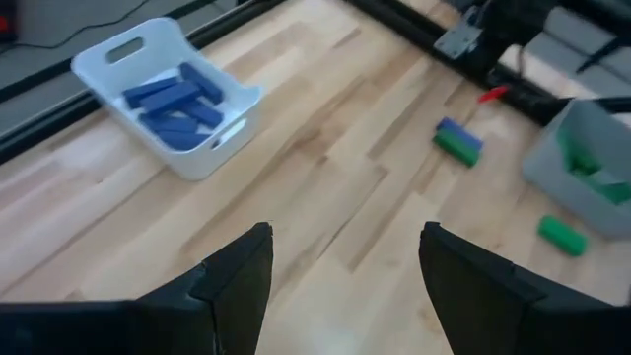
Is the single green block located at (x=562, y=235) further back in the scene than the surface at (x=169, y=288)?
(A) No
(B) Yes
B
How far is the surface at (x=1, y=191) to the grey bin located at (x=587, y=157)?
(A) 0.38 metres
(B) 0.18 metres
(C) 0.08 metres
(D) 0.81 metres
D
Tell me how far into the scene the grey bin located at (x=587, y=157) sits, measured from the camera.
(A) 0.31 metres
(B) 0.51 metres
B
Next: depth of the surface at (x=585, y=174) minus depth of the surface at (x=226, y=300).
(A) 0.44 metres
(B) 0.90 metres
A
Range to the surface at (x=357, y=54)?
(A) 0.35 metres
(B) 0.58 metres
B
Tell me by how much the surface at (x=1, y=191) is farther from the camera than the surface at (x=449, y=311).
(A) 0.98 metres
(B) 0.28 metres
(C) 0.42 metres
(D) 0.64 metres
B
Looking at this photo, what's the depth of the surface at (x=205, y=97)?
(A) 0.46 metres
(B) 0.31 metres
A
